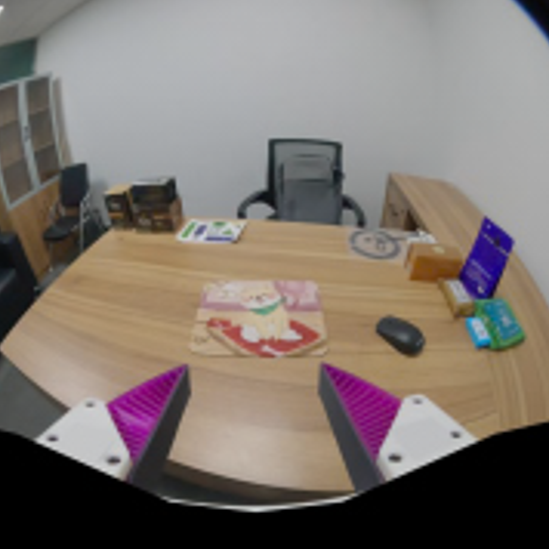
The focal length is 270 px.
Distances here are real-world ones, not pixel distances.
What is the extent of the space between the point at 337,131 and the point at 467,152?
0.891m

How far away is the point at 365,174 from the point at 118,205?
1.606 meters

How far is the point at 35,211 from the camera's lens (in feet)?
5.047

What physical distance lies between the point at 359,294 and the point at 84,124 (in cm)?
255.9

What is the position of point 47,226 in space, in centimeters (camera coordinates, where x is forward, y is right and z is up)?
(173.1, -200.8, 41.5)

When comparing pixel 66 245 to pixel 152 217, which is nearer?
pixel 152 217

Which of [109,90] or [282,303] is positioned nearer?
[282,303]

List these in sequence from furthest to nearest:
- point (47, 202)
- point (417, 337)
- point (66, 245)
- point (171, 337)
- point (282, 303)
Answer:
1. point (66, 245)
2. point (47, 202)
3. point (282, 303)
4. point (171, 337)
5. point (417, 337)

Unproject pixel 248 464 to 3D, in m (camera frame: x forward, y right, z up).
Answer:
(0.313, -0.032, -0.271)

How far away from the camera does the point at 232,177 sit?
1.934 meters

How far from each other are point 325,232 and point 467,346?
1.750 ft

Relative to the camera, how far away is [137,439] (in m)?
0.078

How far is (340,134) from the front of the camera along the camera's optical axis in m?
1.621

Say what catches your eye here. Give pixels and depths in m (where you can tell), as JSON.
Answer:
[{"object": "wooden table", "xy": [205, 387], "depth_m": 0.417}, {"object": "wooden cabinet", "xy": [26, 155]}, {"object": "black office chair", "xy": [300, 180], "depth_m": 1.345}, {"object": "patterned mouse mat", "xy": [260, 313], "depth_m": 0.555}, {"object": "dark mouse", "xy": [399, 331], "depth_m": 0.475}]

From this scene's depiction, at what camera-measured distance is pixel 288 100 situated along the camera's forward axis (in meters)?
1.531

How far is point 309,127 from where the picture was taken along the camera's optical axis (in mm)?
1632

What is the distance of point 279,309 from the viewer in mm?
563

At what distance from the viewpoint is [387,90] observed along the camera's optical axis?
1.360 meters
